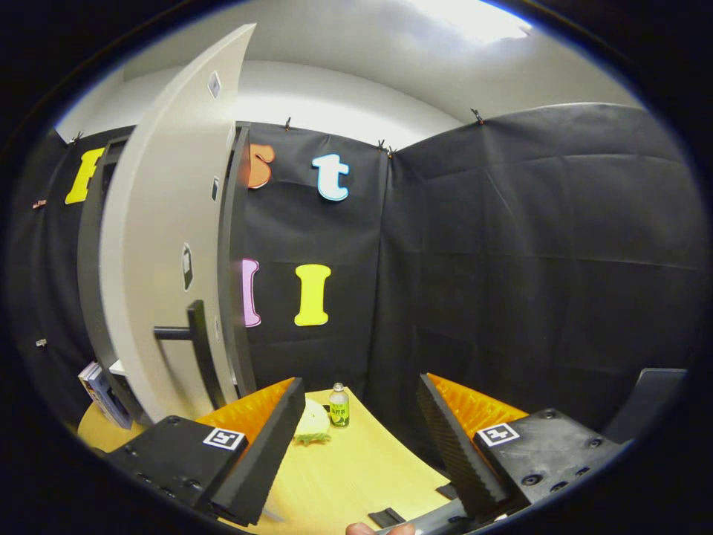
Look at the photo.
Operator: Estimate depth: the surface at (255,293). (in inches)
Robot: Approximately 40.4 in.
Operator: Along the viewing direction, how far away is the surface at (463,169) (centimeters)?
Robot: 76.7 cm or so.
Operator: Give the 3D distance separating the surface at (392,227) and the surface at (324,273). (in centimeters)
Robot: Roughly 42.1 cm in a straight line.
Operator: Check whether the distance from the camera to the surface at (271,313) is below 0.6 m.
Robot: No.
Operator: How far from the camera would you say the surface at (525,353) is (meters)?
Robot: Its depth is about 0.561 m.
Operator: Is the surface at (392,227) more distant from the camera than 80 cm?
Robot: Yes.
